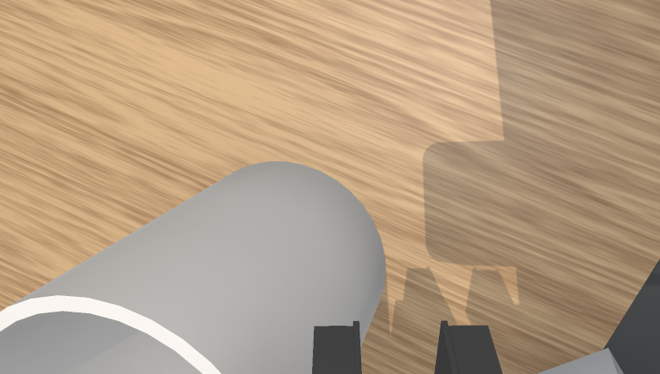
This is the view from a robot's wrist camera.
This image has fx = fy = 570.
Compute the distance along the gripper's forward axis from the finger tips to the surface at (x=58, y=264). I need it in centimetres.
About 10.5 centimetres.

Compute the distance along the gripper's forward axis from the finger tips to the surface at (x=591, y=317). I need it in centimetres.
About 5.8 centimetres.

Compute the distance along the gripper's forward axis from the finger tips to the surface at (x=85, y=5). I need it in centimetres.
About 12.5 centimetres.

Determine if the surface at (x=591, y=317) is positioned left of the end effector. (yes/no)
No.

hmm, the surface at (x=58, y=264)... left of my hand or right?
Left.

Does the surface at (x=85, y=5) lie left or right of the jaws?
Left.

